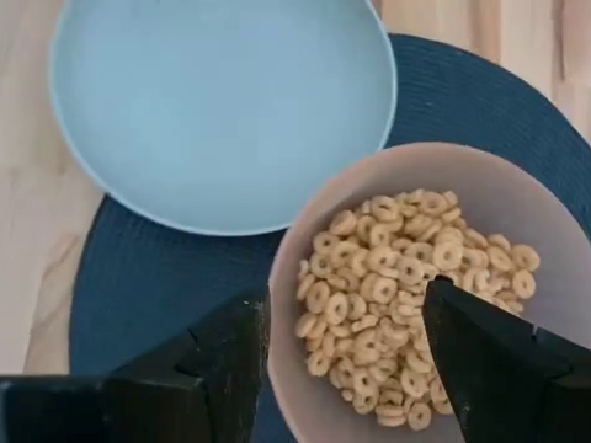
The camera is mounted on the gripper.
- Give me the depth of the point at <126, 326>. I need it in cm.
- 22.3 centimeters
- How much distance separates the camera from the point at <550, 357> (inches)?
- 2.4 inches
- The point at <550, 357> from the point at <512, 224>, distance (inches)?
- 7.1 inches
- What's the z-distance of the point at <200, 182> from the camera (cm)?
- 23.7 centimeters
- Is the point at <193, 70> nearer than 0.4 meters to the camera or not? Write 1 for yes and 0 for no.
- 1
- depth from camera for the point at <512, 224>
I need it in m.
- 0.219 meters
